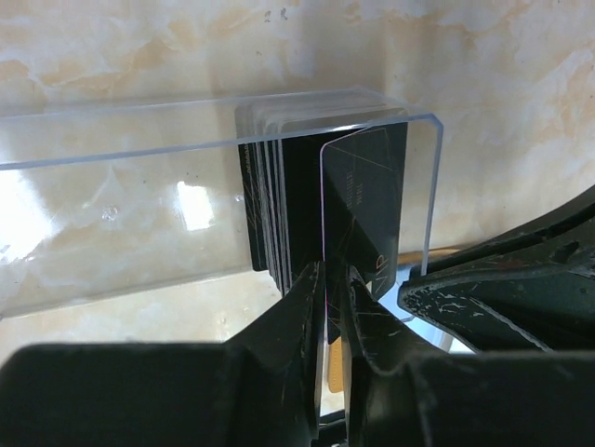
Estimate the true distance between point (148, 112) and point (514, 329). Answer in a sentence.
It comes to 0.169 m.
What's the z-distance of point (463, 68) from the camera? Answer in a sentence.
I'd say 0.198 m.
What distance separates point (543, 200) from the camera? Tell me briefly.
Estimated at 0.255 m.
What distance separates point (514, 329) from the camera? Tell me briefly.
0.141 m.
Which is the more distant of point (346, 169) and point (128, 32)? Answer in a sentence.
The more distant is point (128, 32).
